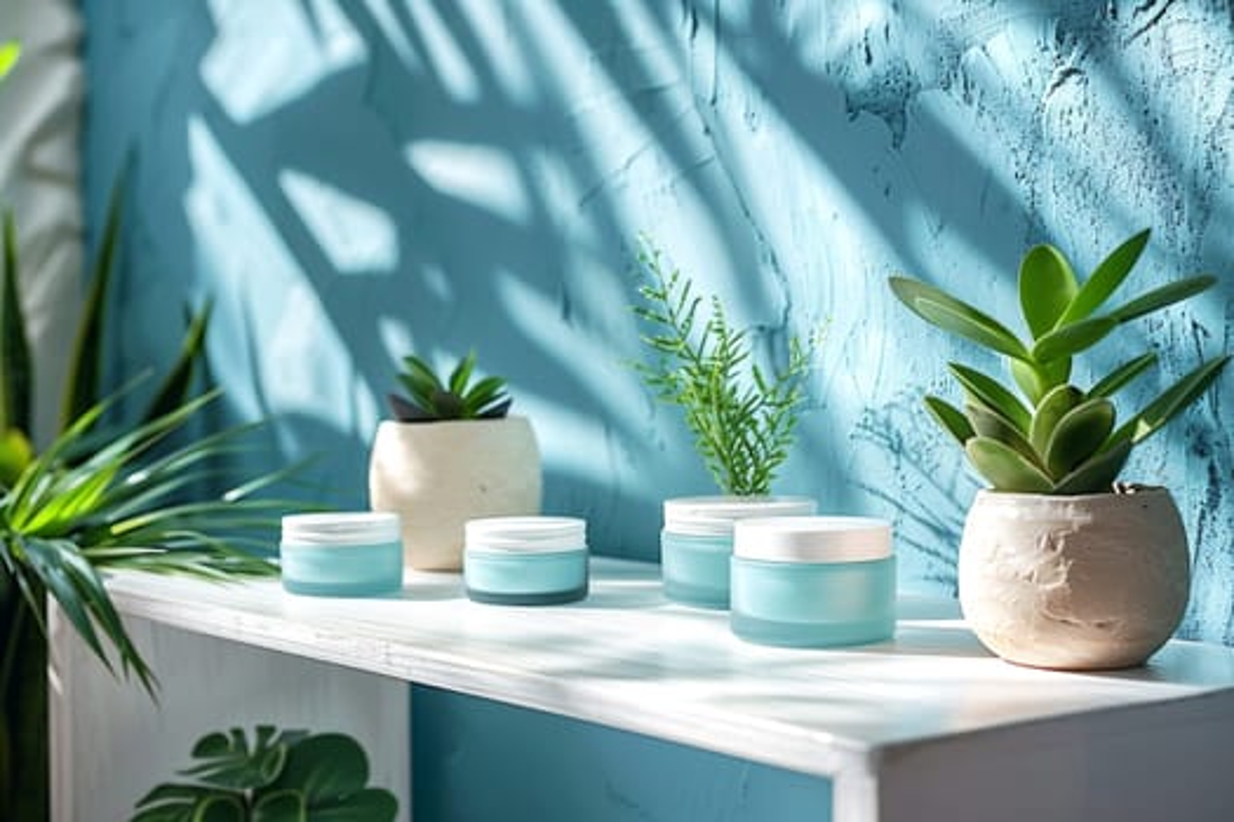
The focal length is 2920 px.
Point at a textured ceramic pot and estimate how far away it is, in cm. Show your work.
Location: (1075, 576)
Endpoints: (960, 578), (1190, 576)
Apparent size = sqrt((1190 - 960)^2 + (578 - 576)^2) = 230 px
Real size: about 10.0 cm
Depth = focal length * real size / apparent size = 2920 * 10.0 / 230 = 127.0 cm
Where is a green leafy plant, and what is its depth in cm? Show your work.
Location: (1042, 374)
Endpoints: (957, 440), (1209, 275)
Apparent size = sqrt((1209 - 957)^2 + (440 - 275)^2) = 301 px
Real size: about 13.2 cm
Depth = focal length * real size / apparent size = 2920 * 13.2 / 301 = 128.1 cm
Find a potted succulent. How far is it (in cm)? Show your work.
Location: (1065, 470)
Endpoints: (1047, 245), (1084, 668)
Apparent size = sqrt((1084 - 1047)^2 + (668 - 245)^2) = 425 px
Real size: about 18.6 cm
Depth = focal length * real size / apparent size = 2920 * 18.6 / 425 = 127.8 cm
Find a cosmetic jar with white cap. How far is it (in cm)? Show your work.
Location: (711, 541)
Endpoints: (664, 583), (802, 496)
Apparent size = sqrt((802 - 664)^2 + (583 - 496)^2) = 163 px
Real size: about 8.2 cm
Depth = focal length * real size / apparent size = 2920 * 8.2 / 163 = 146.9 cm
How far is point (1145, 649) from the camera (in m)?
1.28
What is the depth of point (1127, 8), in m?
1.38
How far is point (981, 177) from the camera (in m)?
1.46
